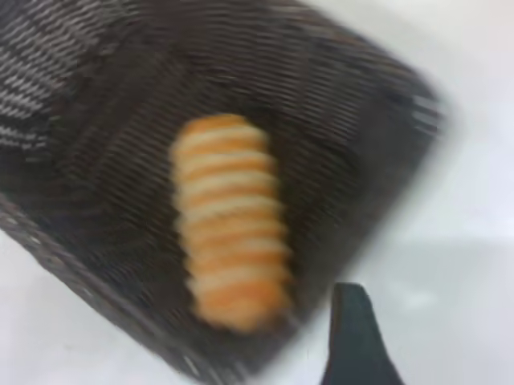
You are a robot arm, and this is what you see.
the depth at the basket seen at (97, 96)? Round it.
It's about 40 cm away.
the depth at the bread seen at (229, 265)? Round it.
It's about 28 cm away.
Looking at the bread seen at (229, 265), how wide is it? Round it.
Roughly 7 cm.
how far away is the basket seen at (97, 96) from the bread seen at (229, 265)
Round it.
roughly 20 cm
